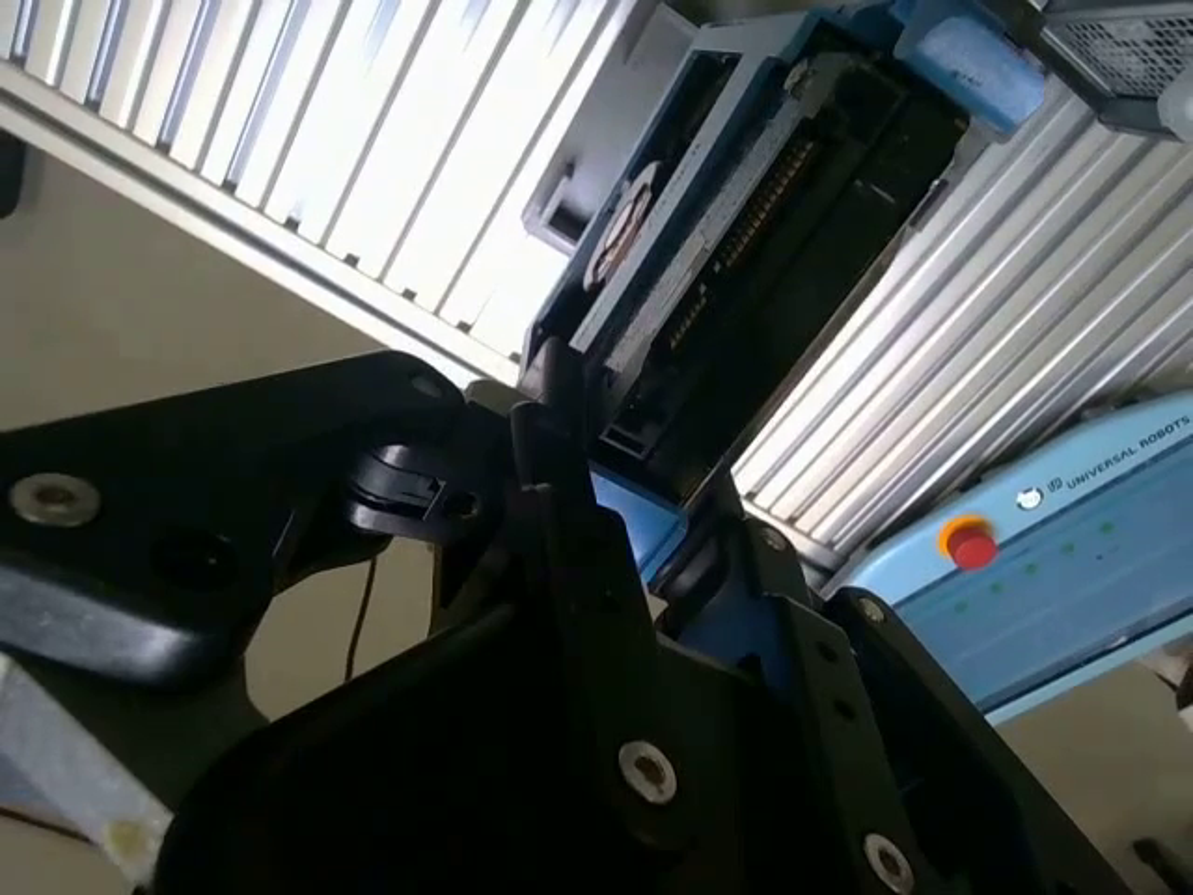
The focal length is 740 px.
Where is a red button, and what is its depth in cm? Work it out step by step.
Position in the image: (972, 545)
Endpoints: (953, 560), (990, 535)
Span in the image = sqrt((990 - 953)**2 + (560 - 535)**2) = 45 px
Actual span ~ 2.9 cm
Distance from the camera = focal length * actual span / span in the image = 740 * 2.9 / 45 = 47.7 cm
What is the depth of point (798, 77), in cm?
12.5
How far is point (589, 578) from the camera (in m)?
0.09
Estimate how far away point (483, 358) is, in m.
0.49
